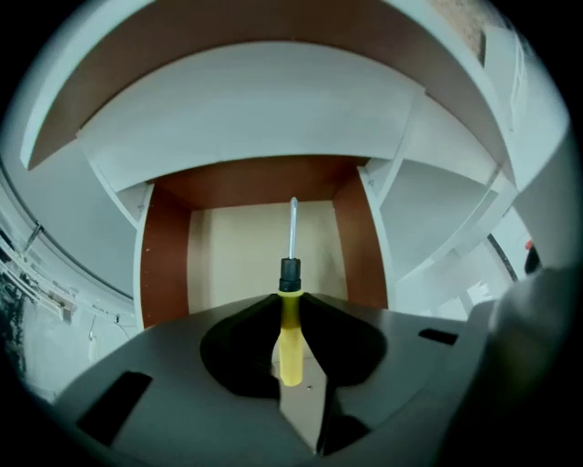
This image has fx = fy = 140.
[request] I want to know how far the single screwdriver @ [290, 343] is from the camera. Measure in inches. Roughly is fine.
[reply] 4 in.
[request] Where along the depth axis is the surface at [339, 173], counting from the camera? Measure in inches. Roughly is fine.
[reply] It's roughly 7 in from the lens.
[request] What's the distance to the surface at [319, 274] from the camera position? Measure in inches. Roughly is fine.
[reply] Around 8 in.
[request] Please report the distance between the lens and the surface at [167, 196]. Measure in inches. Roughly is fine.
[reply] Around 6 in.
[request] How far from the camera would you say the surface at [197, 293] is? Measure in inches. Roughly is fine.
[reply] Depth: 7 in.
